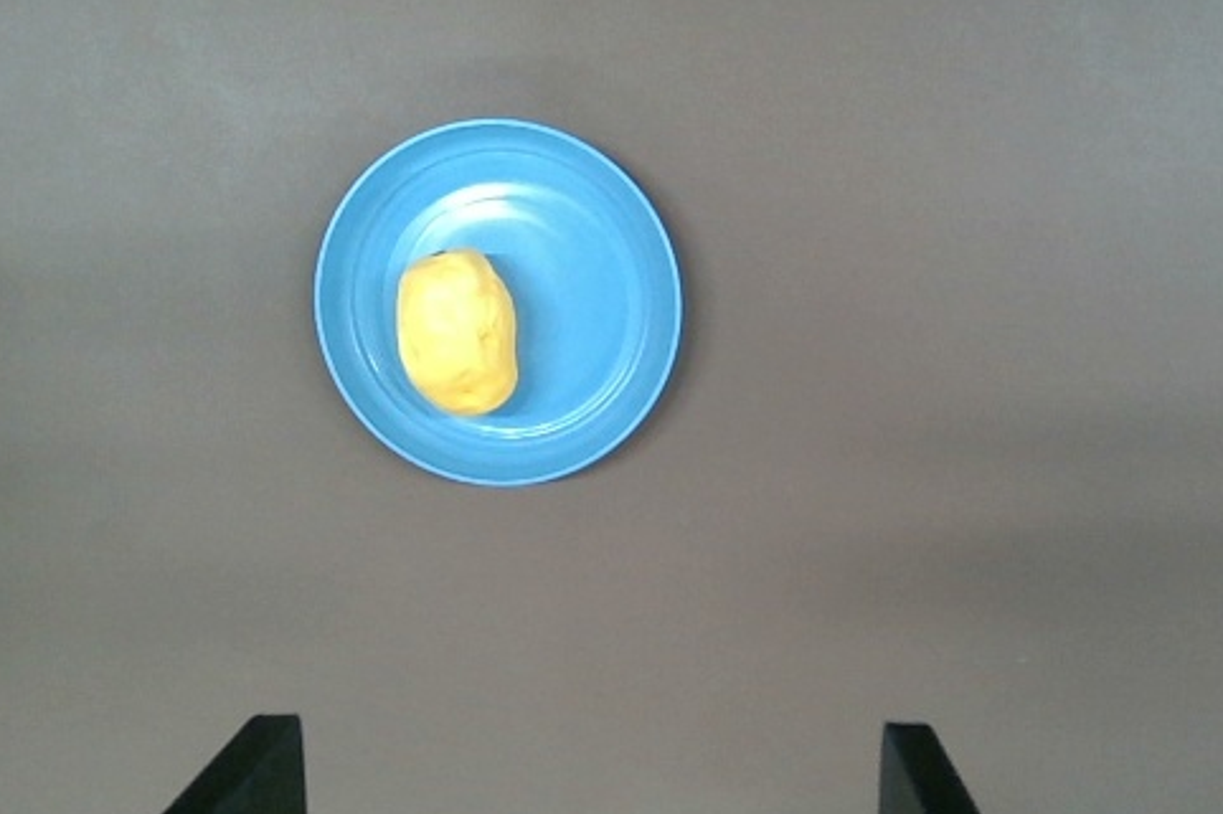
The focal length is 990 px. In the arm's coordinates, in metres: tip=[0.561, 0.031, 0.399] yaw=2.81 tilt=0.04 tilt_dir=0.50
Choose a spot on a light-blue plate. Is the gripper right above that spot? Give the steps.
Light-blue plate: at (516, 191)
Spot straight below the gripper: (656, 395)
Offset right in the image ~ -0.075 m
Offset up in the image ~ 0.112 m
Image right, in the arm's axes = (cos(yaw), sin(yaw)) = (cos(2.81), sin(2.81)) = (-0.946, 0.326)
Image up, in the arm's axes = (-sin(yaw), cos(yaw)) = (-0.326, -0.946)
Move = offset right * image right + offset up * image up = -0.075 * (-0.946, 0.326) + 0.112 * (-0.326, -0.946) = (0.034, -0.130) m
New position = tip + move = (0.561, 0.031) + (0.034, -0.130) = (0.595, -0.099) m
Distance to move = sqrt(0.034**2 + (-0.130)**2) = 0.134 m
Lined up (within 0.02 m)? 0.134 >= 0.02, so no
